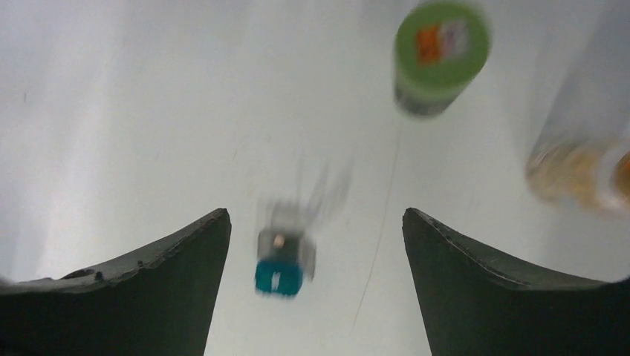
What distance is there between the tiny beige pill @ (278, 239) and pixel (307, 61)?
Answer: Approximately 16.7 cm.
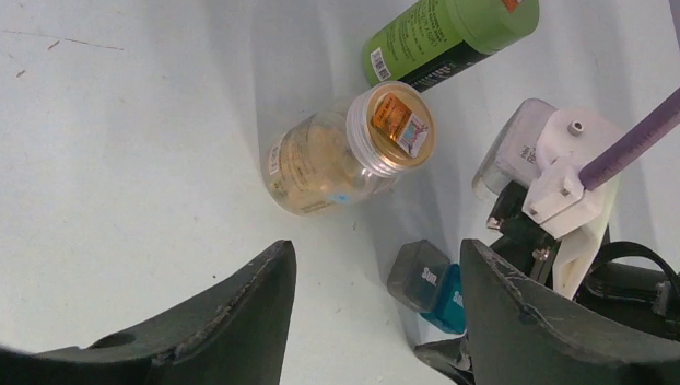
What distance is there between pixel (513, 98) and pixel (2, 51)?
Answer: Approximately 34.8 cm.
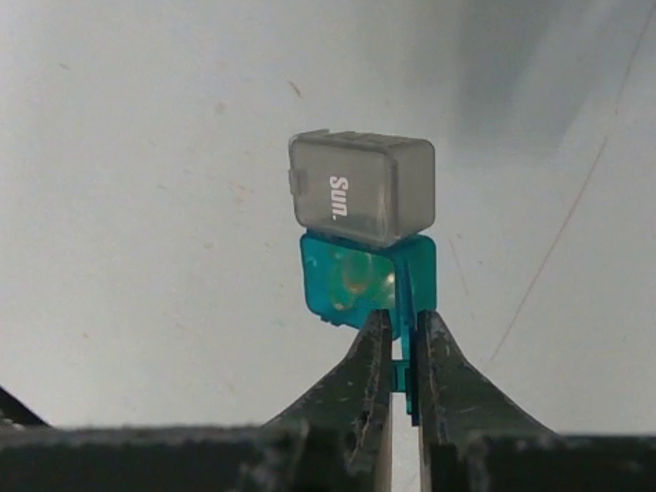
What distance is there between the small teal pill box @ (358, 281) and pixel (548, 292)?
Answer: Approximately 8.6 cm.
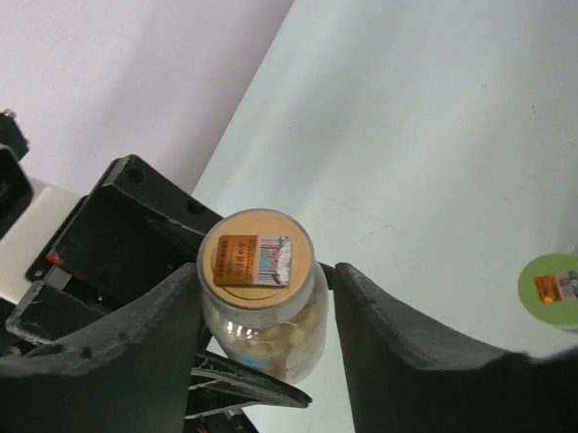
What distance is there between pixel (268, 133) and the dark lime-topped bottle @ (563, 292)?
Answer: Approximately 47.3 cm.
